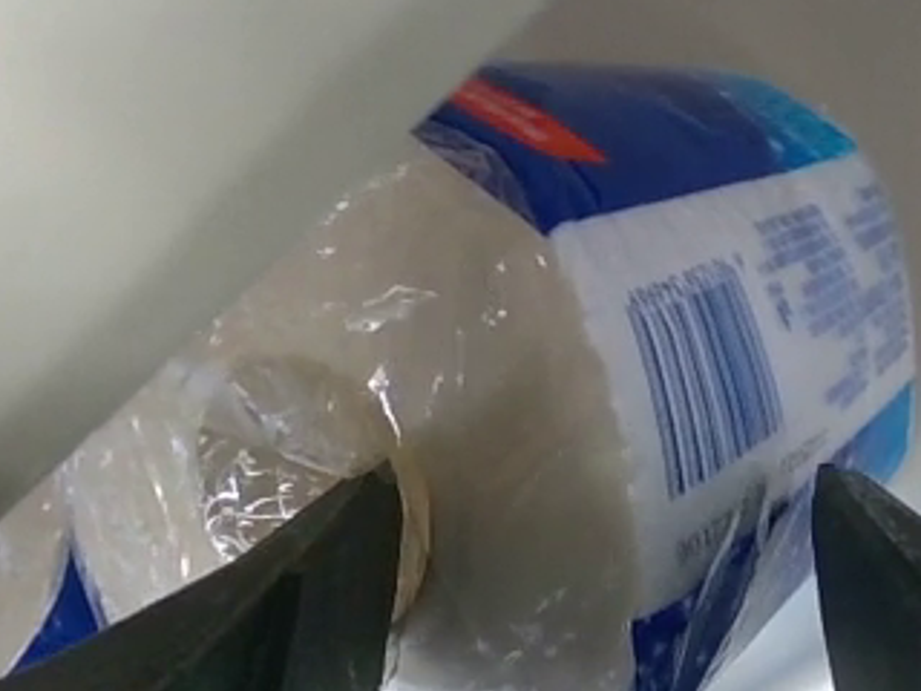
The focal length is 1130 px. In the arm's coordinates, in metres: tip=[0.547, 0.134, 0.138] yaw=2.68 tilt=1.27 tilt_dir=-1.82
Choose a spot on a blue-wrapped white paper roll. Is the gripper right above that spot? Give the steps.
Blue-wrapped white paper roll: at (617, 312)
Spot straight below the gripper: (607, 494)
Gap right in the image ≈ 0.012 m
Gap up in the image ≈ 0.018 m
Image right, in the arm's axes = (cos(yaw), sin(yaw)) = (cos(2.68), sin(2.68)) = (-0.895, 0.445)
Image up, in the arm's axes = (-sin(yaw), cos(yaw)) = (-0.445, -0.895)
Move = gap right * image right + gap up * image up = 0.012 * (-0.895, 0.445) + 0.018 * (-0.445, -0.895) = (-0.019, -0.011) m
Goal = tip + move = (0.547, 0.134) + (-0.019, -0.011) = (0.528, 0.123) m
Distance to move = sqrt((-0.019)^2 + (-0.011)^2) = 0.022 m
Lined up (within 0.02 m)? 0.022 >= 0.02, so no
